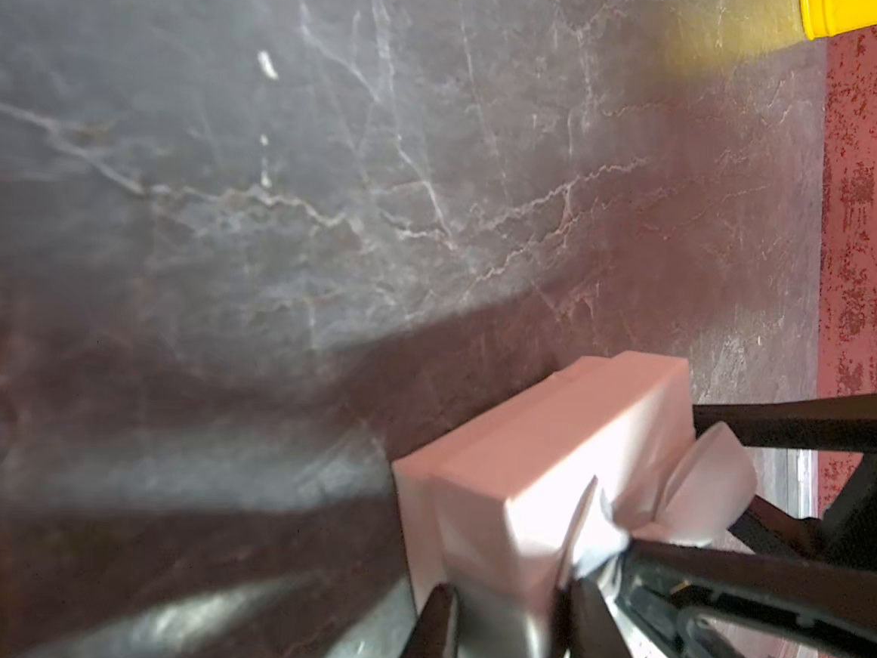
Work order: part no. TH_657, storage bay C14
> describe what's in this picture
A black gripper is at a pale pinkish-white boxy object with a bow-like piece on it, on a dark, scratched surface with a reddish strip and a bit of something yellow at the right.
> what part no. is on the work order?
TH_657
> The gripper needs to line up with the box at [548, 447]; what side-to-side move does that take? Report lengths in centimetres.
right by 0.6 cm
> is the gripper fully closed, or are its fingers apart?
Open, fingers apart
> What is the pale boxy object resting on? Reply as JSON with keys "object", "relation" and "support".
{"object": "pale boxy object", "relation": "on", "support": "dark scuffed surface"}
